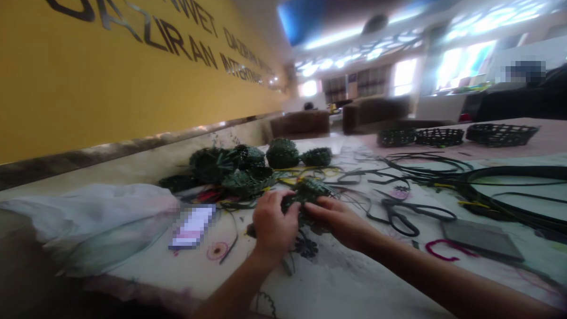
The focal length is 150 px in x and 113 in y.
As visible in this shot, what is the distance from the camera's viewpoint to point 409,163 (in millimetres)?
652

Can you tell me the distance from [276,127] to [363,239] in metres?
1.856

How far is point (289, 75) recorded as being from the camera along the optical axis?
4.687 meters

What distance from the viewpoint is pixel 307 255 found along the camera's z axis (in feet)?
1.033

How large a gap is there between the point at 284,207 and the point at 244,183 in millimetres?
386

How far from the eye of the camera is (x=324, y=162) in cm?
70.3

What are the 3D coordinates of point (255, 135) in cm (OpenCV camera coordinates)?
(-35.1, -40.0, 179.7)

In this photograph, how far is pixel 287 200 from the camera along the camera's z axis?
30.4 centimetres

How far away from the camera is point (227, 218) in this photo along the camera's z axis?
0.449 metres

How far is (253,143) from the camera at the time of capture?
1.776 meters

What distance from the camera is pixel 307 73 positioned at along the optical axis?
450.7 centimetres

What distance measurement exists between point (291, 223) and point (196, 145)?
0.852 m

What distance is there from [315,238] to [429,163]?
603 millimetres

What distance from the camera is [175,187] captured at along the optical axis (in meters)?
0.601

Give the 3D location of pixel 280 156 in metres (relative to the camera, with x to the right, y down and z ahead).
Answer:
(-0.016, -0.018, 0.745)

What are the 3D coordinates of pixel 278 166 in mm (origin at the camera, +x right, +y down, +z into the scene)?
(-30, 46, 774)

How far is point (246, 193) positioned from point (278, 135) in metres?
1.643
